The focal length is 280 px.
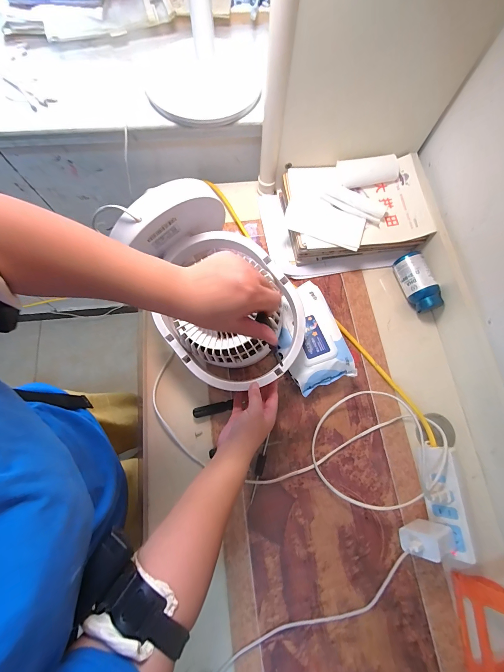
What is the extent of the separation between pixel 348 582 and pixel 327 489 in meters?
0.133

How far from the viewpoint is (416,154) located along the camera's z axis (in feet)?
1.968

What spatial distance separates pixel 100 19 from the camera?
55.6 centimetres

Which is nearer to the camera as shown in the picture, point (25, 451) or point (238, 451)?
point (25, 451)

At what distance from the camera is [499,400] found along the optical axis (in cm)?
46.4

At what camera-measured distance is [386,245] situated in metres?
0.569

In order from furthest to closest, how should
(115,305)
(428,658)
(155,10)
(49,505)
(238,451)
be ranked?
(115,305) > (155,10) > (428,658) > (238,451) > (49,505)

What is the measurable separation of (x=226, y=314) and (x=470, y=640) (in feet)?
2.059

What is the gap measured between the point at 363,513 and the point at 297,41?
73.6 cm

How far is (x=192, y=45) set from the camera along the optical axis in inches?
22.50

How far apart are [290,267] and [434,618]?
635 mm

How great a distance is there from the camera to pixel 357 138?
57.2 cm

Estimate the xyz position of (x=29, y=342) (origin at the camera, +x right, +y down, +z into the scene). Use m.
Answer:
(-1.042, 0.033, 1.322)

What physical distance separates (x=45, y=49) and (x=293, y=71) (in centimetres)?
51.9

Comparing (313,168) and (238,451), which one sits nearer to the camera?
(238,451)

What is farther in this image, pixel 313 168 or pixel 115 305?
pixel 115 305

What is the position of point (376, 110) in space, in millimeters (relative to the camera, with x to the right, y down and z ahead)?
(236, -426, 532)

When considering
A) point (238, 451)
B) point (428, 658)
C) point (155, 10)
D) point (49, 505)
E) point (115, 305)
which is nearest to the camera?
point (49, 505)

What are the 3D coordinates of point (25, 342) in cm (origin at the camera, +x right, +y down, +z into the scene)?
(-106.2, 2.9, 132.1)

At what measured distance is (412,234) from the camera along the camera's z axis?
0.553 meters

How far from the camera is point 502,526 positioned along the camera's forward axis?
0.460m

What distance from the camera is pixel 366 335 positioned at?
558 mm

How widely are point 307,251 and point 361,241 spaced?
106mm
